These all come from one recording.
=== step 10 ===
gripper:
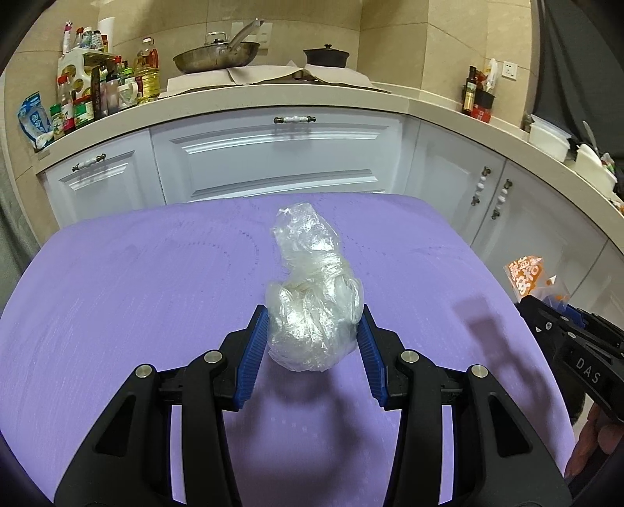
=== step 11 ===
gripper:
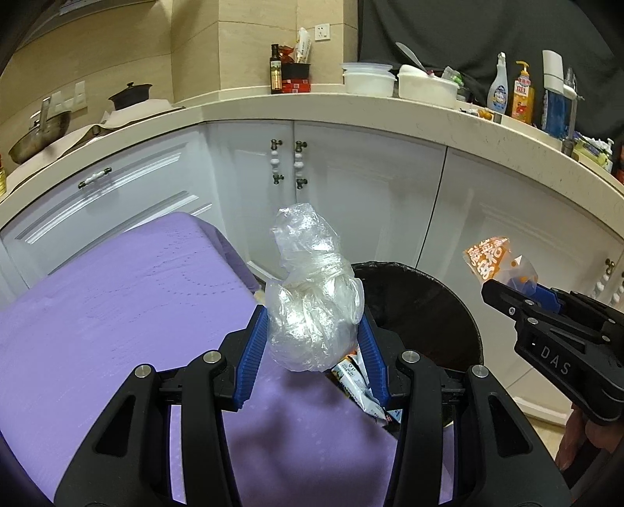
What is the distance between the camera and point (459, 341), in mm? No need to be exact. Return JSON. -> {"value_mm": 286}
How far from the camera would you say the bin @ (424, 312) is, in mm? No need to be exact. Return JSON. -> {"value_mm": 354}
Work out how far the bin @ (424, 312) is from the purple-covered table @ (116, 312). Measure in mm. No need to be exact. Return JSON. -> {"value_mm": 433}
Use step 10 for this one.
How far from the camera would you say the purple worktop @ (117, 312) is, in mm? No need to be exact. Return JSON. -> {"value_mm": 186}
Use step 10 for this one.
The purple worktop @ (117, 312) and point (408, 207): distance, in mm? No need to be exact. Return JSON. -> {"value_mm": 436}
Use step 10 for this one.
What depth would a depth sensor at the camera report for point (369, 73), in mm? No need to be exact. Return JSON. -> {"value_mm": 940}
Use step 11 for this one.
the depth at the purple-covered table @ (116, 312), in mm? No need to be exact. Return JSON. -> {"value_mm": 196}
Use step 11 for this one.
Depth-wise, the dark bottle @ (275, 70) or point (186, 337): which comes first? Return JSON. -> {"value": "point (186, 337)"}
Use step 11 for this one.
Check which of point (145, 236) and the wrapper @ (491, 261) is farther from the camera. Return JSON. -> {"value": "point (145, 236)"}
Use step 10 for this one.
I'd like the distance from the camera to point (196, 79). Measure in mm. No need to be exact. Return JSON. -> {"value_mm": 527}
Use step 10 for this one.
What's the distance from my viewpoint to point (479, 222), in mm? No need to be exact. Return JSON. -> {"value_mm": 568}
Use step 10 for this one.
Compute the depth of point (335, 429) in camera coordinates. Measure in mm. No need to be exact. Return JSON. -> {"value_mm": 134}
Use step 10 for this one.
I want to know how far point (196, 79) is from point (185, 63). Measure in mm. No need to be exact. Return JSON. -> {"value_mm": 125}
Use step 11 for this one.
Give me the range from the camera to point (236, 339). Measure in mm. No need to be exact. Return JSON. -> {"value_mm": 86}
